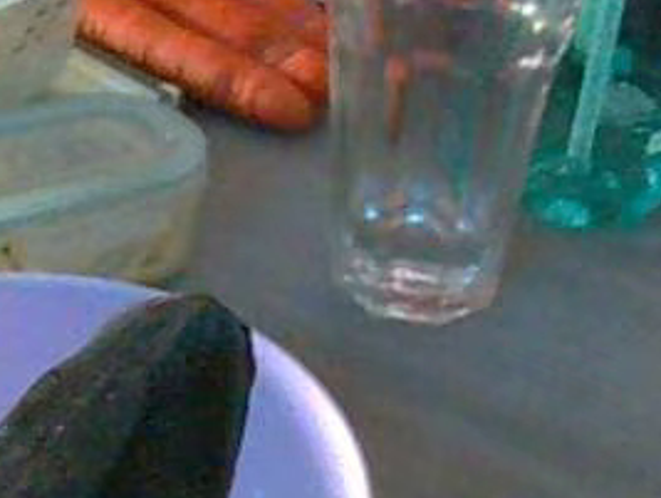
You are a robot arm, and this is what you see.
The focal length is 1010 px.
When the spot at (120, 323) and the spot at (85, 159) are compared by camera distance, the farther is the spot at (85, 159).
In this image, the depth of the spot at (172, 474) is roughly 0.078 m.
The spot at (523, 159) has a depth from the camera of 0.297 m.
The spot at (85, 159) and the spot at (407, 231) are 0.098 m apart.
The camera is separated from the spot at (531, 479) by 0.262 m.
